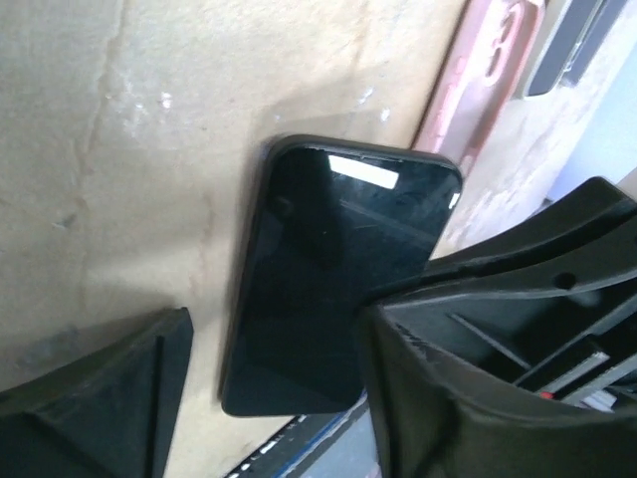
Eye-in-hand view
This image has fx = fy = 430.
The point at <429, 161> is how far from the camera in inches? 6
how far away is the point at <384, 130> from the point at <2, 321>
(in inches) 6
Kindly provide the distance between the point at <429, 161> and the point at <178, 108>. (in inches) 3
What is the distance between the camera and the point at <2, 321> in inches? 4
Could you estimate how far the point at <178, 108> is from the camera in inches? 4
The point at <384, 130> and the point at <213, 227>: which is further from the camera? point at <384, 130>
